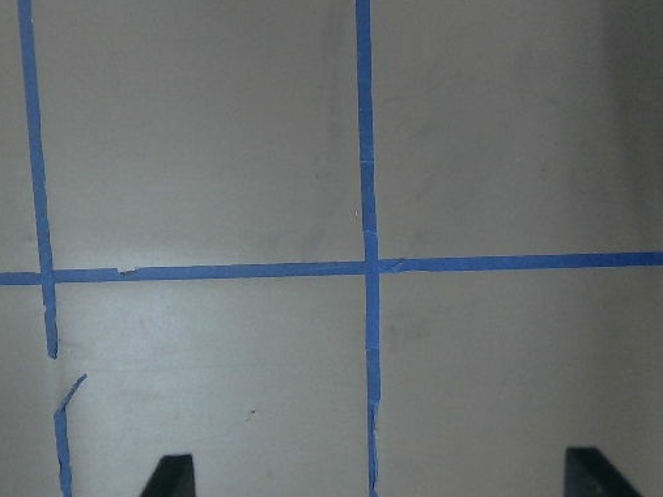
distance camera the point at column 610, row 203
44.0cm
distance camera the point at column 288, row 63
43.5cm
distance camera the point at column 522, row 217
44.4cm
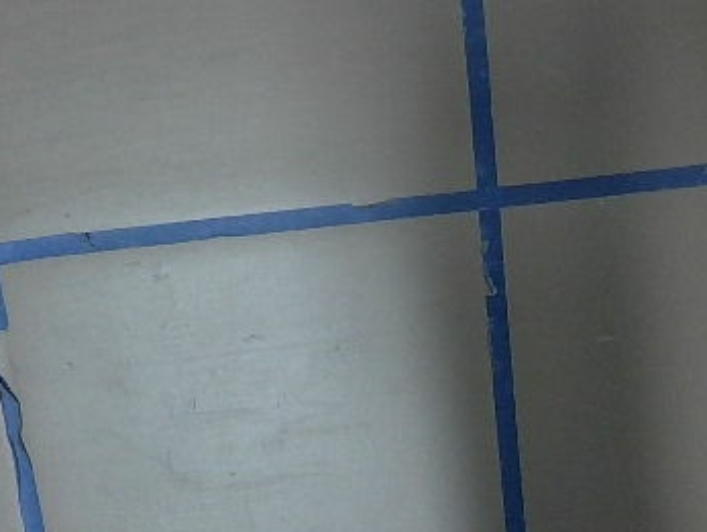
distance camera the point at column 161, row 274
41.4cm
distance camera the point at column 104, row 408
42.7cm
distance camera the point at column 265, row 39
39.3cm
